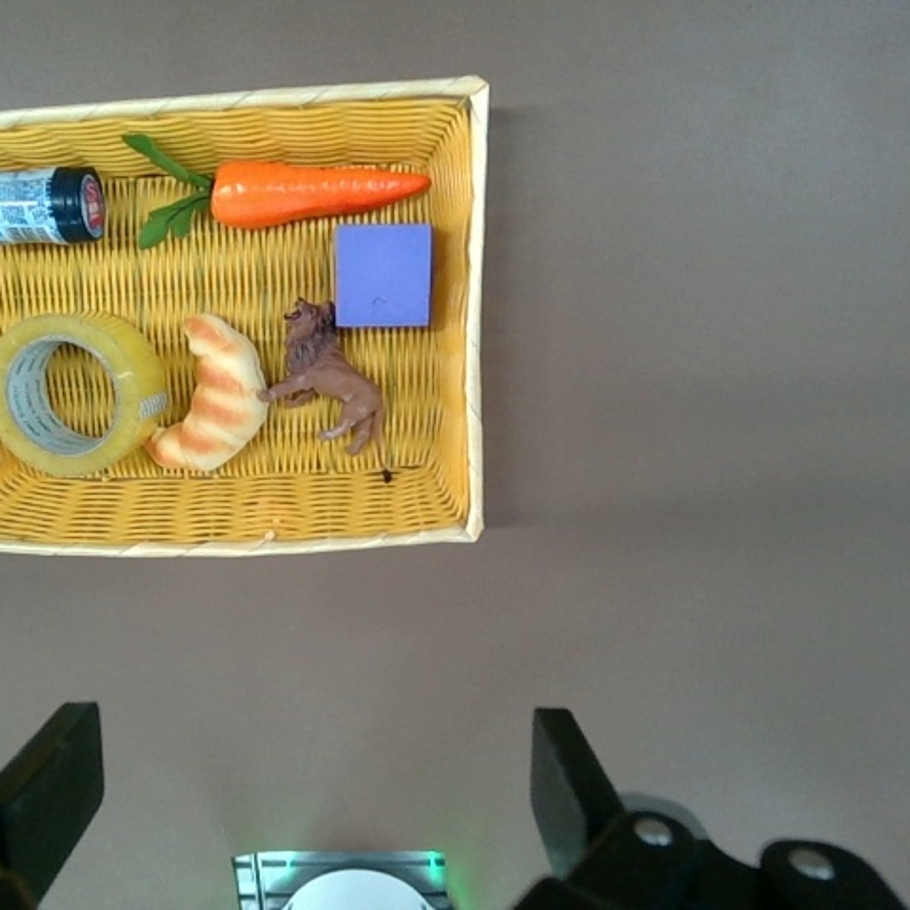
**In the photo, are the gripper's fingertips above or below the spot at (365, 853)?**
The gripper's fingertips appear above the spot at (365, 853) in the photo.

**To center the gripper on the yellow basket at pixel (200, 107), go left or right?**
Left, judging by the image.

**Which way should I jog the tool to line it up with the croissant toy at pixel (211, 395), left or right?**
Easy: left.

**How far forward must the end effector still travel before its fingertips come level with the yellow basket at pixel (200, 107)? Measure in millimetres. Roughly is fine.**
About 300 millimetres, forward only.

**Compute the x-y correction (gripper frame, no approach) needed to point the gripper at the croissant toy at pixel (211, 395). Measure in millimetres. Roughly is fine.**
Move 99 millimetres to the left and 62 millimetres up.

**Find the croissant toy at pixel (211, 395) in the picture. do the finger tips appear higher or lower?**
In the picture, the finger tips appear lower than the croissant toy at pixel (211, 395).

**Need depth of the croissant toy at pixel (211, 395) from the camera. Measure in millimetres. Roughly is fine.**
Depth: 513 millimetres.

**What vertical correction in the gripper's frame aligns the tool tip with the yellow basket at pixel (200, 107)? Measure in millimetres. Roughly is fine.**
The TCP, moving up or down in the tool frame to center on the yellow basket at pixel (200, 107), needs to go 235 millimetres up.

